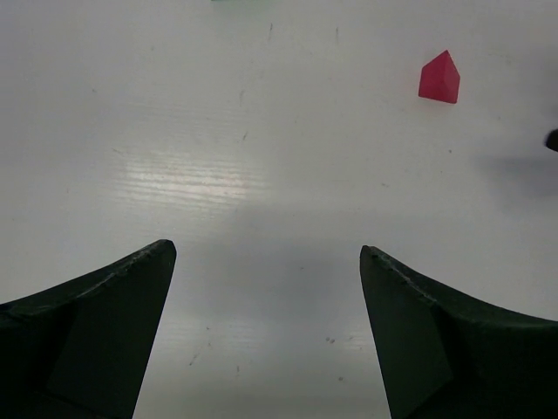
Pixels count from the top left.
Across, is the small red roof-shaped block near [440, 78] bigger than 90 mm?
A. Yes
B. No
B
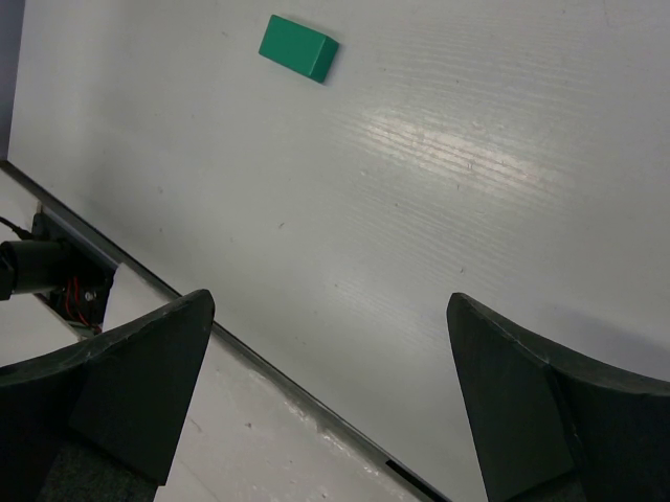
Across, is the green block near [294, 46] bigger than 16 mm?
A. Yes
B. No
A
